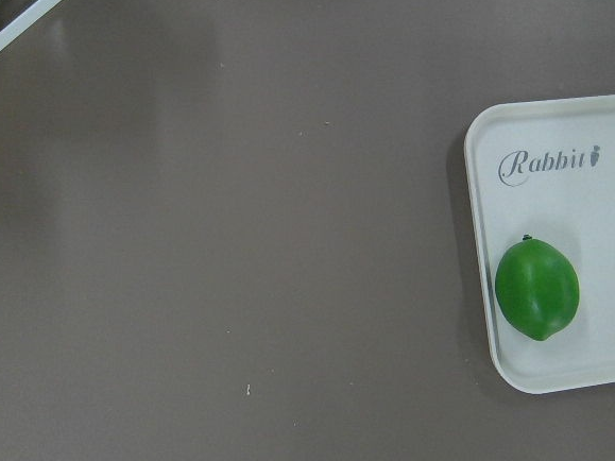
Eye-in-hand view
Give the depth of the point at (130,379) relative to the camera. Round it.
35 cm.

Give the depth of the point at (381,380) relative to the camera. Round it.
37 cm.

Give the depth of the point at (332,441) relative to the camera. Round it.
36 cm.

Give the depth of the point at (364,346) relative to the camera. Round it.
37 cm.

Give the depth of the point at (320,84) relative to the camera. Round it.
38 cm.

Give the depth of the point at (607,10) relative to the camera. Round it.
41 cm.

